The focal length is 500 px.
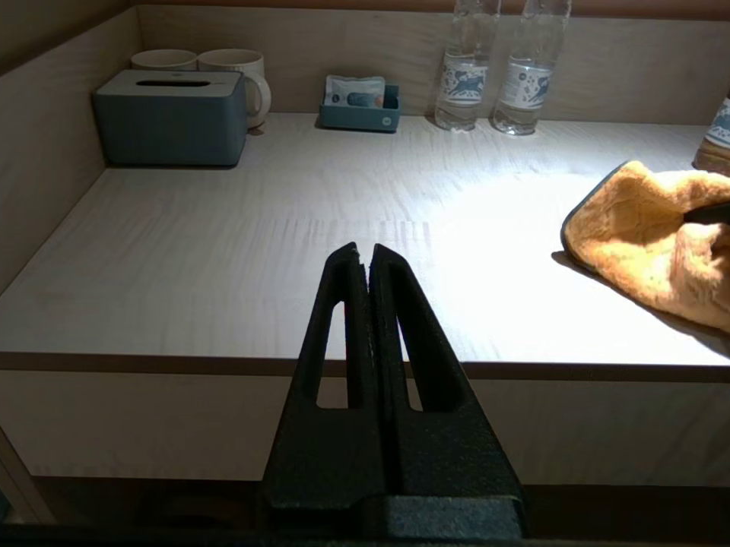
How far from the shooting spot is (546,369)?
0.390 metres

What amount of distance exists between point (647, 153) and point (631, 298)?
370 mm

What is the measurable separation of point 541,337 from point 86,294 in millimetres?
387

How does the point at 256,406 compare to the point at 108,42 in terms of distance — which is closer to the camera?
the point at 256,406

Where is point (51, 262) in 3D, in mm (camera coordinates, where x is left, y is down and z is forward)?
(298, -11, 441)

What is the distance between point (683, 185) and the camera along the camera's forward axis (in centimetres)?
44.0

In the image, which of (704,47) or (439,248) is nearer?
(439,248)

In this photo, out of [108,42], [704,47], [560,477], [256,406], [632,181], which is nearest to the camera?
[256,406]

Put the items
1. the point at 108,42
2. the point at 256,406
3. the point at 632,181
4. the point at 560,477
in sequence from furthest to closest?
the point at 108,42, the point at 560,477, the point at 632,181, the point at 256,406

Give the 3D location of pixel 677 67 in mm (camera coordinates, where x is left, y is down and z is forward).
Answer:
(-470, -312, 789)

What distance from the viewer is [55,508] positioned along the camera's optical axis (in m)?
0.484

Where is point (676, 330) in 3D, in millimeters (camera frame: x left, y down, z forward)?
(-257, 47, 429)

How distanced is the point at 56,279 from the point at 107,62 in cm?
31.2

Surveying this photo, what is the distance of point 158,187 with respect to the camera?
0.561 meters

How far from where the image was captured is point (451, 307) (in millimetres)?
430

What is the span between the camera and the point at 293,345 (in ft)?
1.250

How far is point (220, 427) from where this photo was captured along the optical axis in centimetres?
41.2

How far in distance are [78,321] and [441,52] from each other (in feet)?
2.050

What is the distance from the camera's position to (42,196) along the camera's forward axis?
1.511 feet

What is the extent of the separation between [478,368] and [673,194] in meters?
0.231

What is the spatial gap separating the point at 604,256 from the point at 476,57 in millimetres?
375

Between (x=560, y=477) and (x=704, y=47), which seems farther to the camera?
(x=704, y=47)

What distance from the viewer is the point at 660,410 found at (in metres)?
0.429
